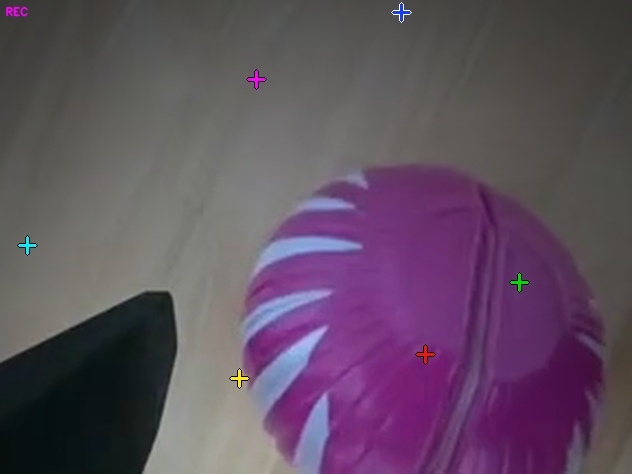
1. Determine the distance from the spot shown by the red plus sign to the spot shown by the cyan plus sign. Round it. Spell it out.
Nine centimetres
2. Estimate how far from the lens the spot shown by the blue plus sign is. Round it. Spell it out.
Thirteen centimetres
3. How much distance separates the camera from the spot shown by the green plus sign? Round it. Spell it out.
Ten centimetres
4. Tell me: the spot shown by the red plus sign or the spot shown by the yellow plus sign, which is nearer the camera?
The spot shown by the red plus sign
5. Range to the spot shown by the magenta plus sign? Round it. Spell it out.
Fourteen centimetres
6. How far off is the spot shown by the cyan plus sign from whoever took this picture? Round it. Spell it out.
Fourteen centimetres
